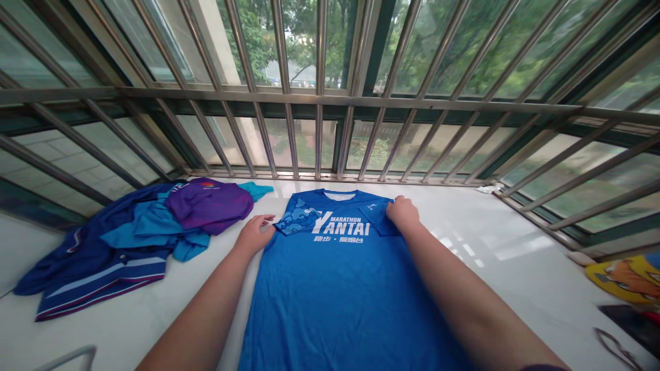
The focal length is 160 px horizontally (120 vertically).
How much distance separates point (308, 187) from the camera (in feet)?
2.690

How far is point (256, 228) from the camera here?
43.8cm

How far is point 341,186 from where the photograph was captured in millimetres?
756

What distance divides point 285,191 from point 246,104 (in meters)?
0.516

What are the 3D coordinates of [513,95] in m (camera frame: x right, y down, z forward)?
(0.610, -0.365, 0.517)

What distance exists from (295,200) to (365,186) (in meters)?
0.332

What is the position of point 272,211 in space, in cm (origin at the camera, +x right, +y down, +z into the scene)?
(-27.8, 21.4, 85.0)

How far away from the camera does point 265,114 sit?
0.611 meters

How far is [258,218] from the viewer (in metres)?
0.477

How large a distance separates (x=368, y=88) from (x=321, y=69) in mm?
161

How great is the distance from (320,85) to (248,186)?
0.534 m

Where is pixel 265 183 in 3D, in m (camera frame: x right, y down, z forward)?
(-0.280, 0.016, 0.747)

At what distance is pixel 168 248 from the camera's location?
0.438 m

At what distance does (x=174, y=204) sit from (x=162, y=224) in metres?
0.072

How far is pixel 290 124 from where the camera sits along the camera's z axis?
549mm

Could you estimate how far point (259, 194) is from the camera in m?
0.651

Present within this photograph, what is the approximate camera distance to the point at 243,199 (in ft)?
1.871
